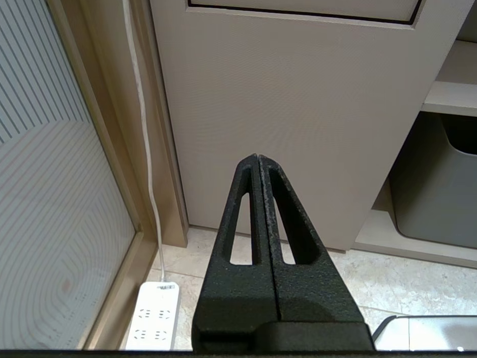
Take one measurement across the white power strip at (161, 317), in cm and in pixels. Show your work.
Physical size ≈ 9.7 cm
Edge pixels: (134, 314), (176, 319)
Apparent size = √((176 − 134)² + (319 − 314)²) = 42 px
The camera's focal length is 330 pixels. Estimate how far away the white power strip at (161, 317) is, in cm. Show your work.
Depth = focal length × physical size ÷ apparent size = 330 × 9.7 ÷ 42 = 76.2 cm
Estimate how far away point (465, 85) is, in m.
0.55
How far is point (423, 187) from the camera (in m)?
0.70
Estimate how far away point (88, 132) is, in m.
0.53
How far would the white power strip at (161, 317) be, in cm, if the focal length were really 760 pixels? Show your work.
Depth = focal length × physical size ÷ apparent size = 760 × 9.7 ÷ 42 = 175.5 cm
